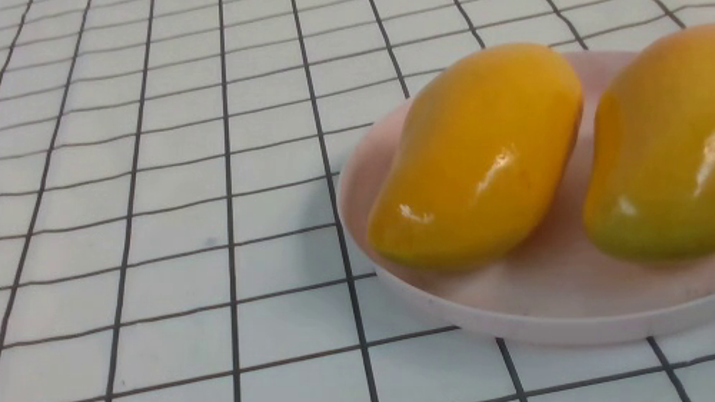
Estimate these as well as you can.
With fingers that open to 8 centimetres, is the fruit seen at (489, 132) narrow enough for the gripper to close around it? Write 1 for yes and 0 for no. 1
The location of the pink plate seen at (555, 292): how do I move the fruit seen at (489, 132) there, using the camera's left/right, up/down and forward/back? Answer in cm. Right 2.6 centimetres, then down 5.6 centimetres, then forward 1.3 centimetres.
